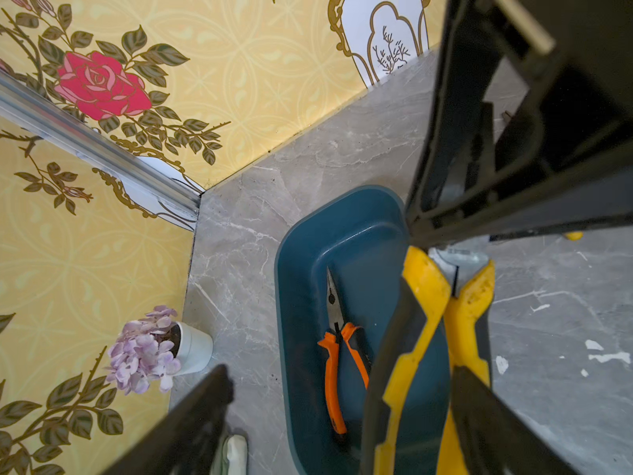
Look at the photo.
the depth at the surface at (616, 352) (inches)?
7.2

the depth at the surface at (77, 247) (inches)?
18.0

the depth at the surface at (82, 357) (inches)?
16.3

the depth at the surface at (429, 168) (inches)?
3.3

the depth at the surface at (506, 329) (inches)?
8.9

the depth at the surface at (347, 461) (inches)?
9.7

